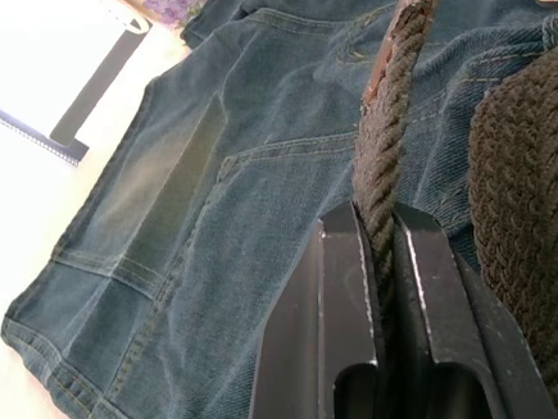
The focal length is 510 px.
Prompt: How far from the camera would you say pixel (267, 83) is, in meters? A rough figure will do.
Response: 0.30

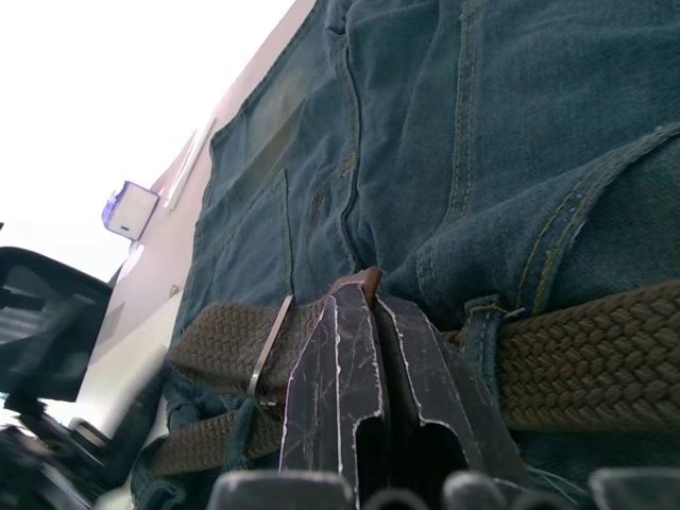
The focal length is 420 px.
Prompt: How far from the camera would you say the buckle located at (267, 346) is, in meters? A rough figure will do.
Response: 0.13

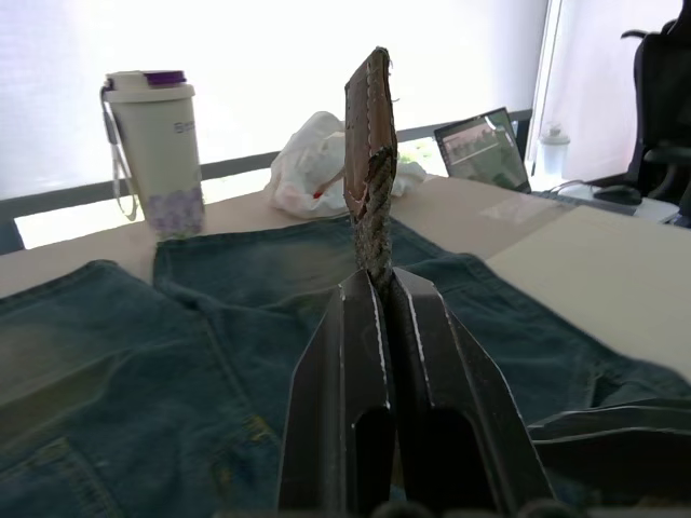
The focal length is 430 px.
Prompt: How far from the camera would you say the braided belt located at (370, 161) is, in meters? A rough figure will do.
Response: 0.09

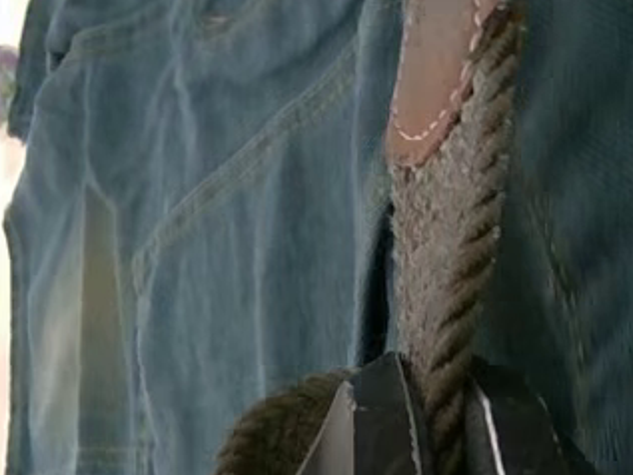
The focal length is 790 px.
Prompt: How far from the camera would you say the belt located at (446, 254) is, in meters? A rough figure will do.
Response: 0.09

